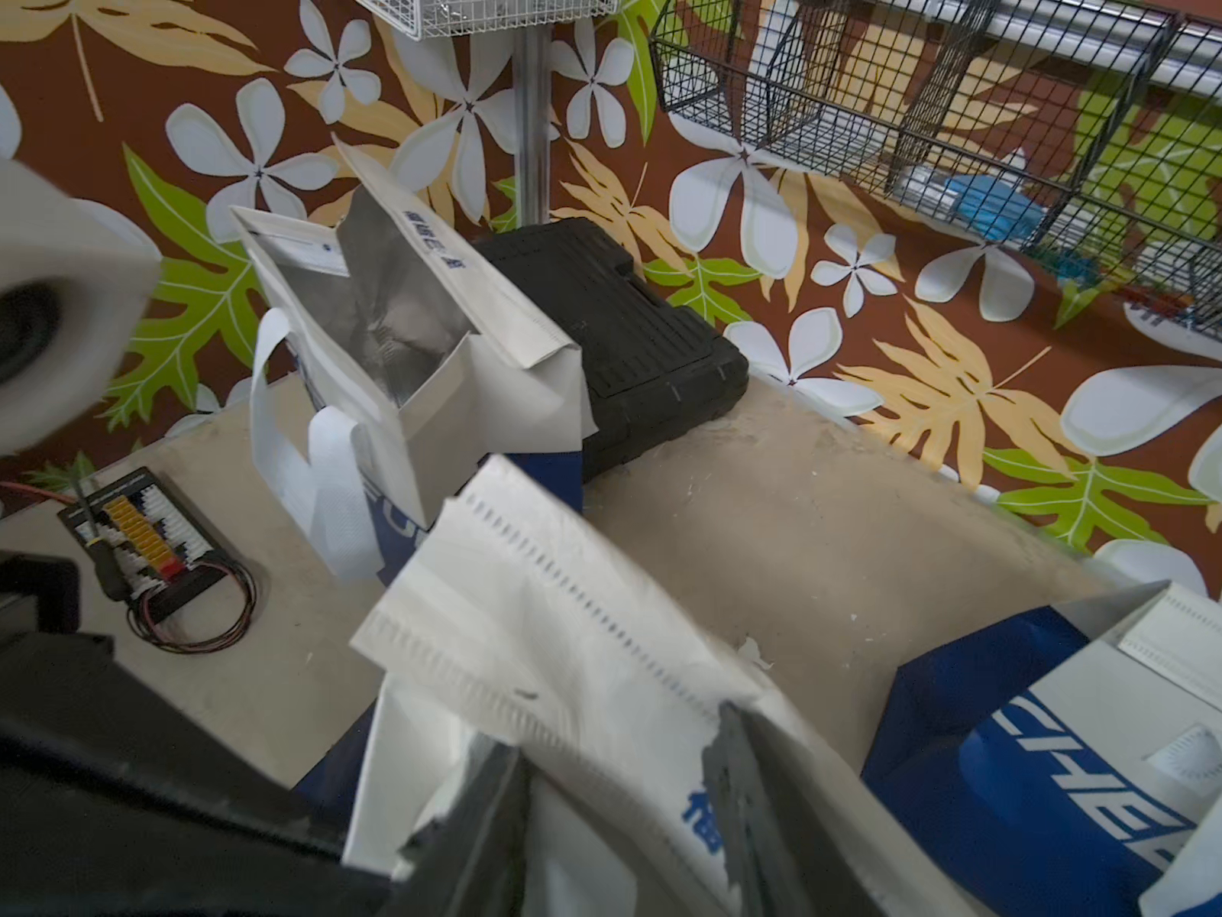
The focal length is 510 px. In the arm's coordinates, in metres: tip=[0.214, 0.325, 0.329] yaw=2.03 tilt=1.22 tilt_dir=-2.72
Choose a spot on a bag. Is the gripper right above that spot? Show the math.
Bag: at (1158, 785)
Spot straight below the gripper: (630, 750)
Error right in the picture ≈ 0.261 m
Error up in the picture ≈ 0.034 m (as if seen from straight overhead; perspective puts the point's pixel below the landing spot)
Picture right, in the arm's axes = (cos(yaw), sin(yaw)) = (cos(2.03), sin(2.03)) = (-0.443, 0.896)
Picture up, in the arm's axes = (-sin(yaw), cos(yaw)) = (-0.896, -0.443)
Move = error right × picture right + error up × picture up = 0.261 × (-0.443, 0.896) + 0.034 × (-0.896, -0.443) = (-0.146, 0.219) m
Target = tip + move = (0.214, 0.325) + (-0.146, 0.219) = (0.068, 0.544) m
Distance to move = √((-0.146)² + 0.219²) = 0.263 m
Lined up (within 0.02 m)? 0.263 ≥ 0.02, so no
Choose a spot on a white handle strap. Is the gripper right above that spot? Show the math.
White handle strap: at (318, 491)
Spot straight below the gripper: (630, 750)
Error right in the picture ≈ -0.149 m
Error up in the picture ≈ 0.139 m
Picture right, in the arm's axes = (cos(yaw), sin(yaw)) = (cos(2.03), sin(2.03)) = (-0.443, 0.896)
Picture up, in the arm's axes = (-sin(yaw), cos(yaw)) = (-0.896, -0.443)
Move = error right × picture right + error up × picture up = -0.149 × (-0.443, 0.896) + 0.139 × (-0.896, -0.443) = (-0.059, -0.195) m
Target = tip + move = (0.214, 0.325) + (-0.059, -0.195) = (0.155, 0.130) m
Distance to move = √((-0.059)² + (-0.195)²) = 0.204 m
Lined up (within 0.02 m)? 0.204 ≥ 0.02, so no
